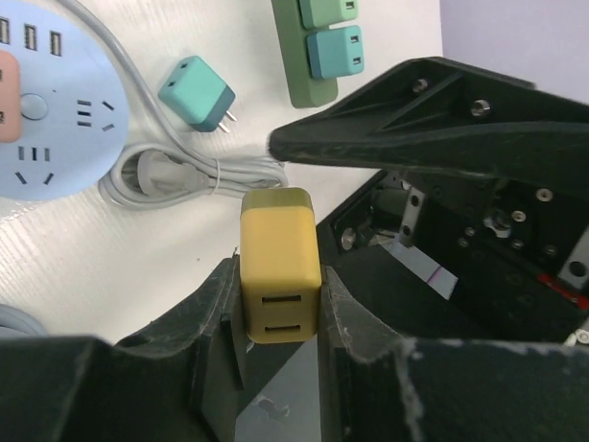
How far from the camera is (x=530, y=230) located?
15.5cm

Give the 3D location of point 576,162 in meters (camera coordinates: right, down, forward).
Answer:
(0.083, -0.017, 0.109)

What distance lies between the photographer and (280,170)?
0.37m

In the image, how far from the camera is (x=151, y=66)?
0.28 meters

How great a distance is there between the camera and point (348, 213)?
49.4cm

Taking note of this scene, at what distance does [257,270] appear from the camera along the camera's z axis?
0.384ft

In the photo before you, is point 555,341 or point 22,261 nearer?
point 555,341

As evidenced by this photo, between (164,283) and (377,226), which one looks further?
(377,226)

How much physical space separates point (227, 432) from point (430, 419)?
0.236 ft

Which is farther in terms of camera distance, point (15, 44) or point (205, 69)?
point (205, 69)

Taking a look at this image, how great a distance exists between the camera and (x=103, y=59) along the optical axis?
9.23 inches

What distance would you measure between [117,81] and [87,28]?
0.04 metres

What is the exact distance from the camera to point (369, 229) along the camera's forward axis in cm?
53.6

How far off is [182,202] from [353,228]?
0.26m

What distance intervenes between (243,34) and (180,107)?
0.342 ft

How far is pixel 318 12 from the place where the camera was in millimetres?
327

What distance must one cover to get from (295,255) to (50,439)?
0.09m

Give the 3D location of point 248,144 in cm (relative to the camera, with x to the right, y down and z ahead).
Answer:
(-4.4, -7.3, 36.2)

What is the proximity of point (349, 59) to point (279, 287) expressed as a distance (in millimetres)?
275

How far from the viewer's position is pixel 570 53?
54.0 cm

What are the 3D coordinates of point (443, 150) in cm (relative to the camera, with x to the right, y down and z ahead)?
(4.9, -2.3, 12.2)

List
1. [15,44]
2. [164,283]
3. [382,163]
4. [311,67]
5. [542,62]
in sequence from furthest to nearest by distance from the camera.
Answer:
[542,62] → [311,67] → [164,283] → [15,44] → [382,163]

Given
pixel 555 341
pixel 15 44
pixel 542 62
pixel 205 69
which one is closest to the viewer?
pixel 555 341
